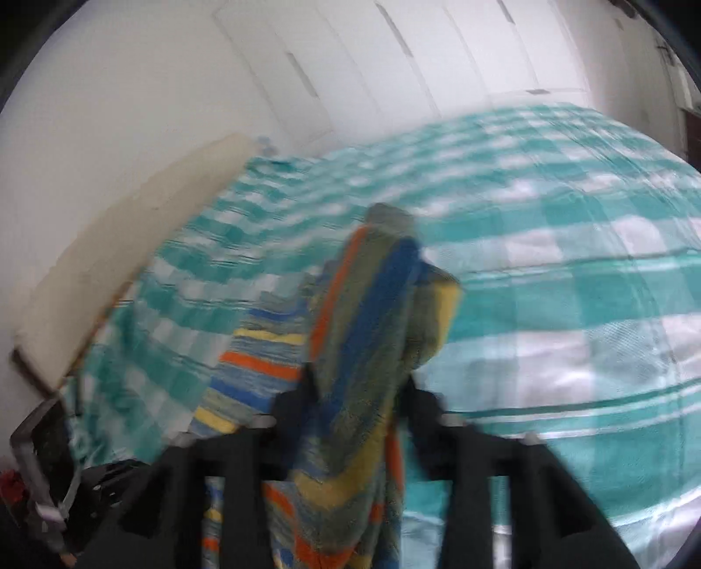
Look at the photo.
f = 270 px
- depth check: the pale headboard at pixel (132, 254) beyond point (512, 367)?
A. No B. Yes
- B
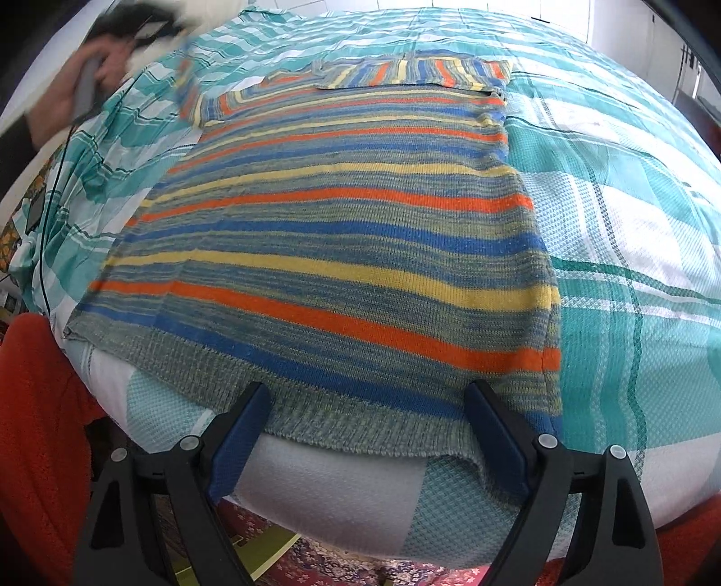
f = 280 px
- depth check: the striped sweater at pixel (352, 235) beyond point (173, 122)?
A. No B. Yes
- A
